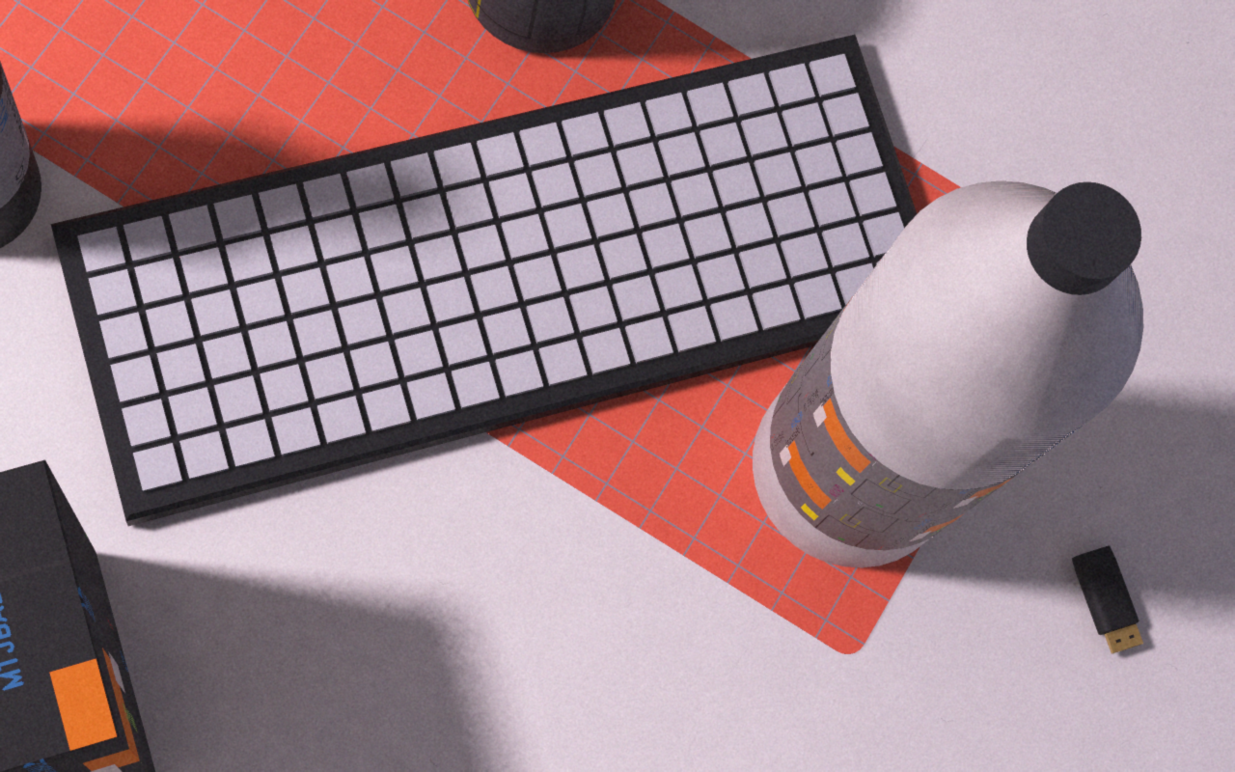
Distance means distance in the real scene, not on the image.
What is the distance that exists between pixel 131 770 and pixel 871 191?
1.296 ft

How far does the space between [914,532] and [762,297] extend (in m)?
0.135

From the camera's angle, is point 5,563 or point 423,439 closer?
point 5,563

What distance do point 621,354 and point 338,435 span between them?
0.403 feet

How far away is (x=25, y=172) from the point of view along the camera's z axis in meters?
0.897

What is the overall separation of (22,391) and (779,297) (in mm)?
317

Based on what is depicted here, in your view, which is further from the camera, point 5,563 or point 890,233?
point 890,233

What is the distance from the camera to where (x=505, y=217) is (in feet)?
3.101

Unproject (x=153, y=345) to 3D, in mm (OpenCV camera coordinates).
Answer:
(-190, -16, 912)

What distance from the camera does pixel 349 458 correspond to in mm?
911

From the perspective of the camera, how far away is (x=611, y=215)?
94.8 cm

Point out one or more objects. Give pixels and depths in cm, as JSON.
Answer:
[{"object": "keyboard", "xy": [479, 275], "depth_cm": 93.4}]

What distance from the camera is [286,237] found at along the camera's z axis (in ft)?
3.045

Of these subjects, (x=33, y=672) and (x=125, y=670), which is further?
(x=125, y=670)

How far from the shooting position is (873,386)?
750mm

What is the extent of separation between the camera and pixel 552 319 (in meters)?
0.933

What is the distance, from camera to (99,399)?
904 millimetres

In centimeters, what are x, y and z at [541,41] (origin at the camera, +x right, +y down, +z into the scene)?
(-3.3, -14.9, 96.3)
